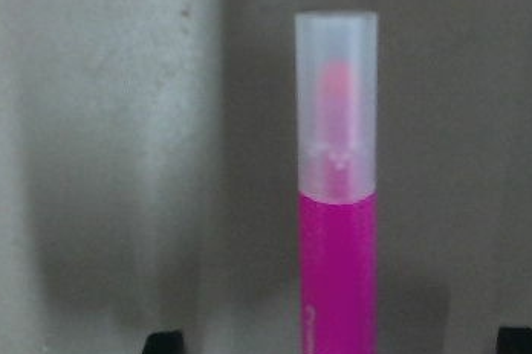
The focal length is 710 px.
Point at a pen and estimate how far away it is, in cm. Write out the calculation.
Location: (337, 273)
Edge pixels: (300, 241), (375, 241)
Span in pixels = 375 − 300 = 75 px
Real span ≈ 1.5 cm
Depth = focal length × real span ÷ span in pixels = 710 × 1.5 ÷ 75 = 14.2 cm
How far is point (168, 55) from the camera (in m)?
0.140
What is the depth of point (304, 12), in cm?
13.9
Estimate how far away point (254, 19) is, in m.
0.139
